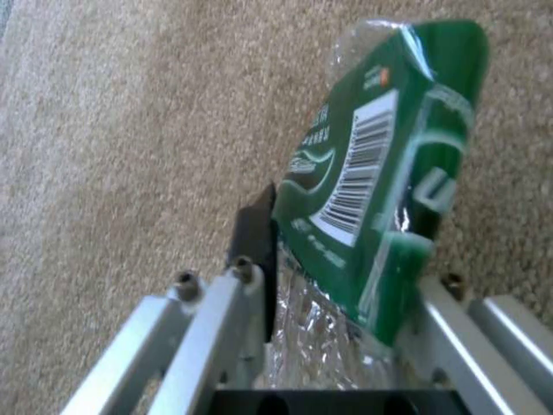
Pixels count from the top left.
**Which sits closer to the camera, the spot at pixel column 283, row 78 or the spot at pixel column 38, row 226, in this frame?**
The spot at pixel column 283, row 78, I think.

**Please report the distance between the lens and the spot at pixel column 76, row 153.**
Maybe 22.1 cm.

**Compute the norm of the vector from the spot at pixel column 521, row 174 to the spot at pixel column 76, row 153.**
That's roughly 28.0 cm.

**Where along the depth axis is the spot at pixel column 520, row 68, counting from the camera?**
10.4 cm or so.

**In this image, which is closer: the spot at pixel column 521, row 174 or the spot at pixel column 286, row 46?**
The spot at pixel column 521, row 174 is nearer.

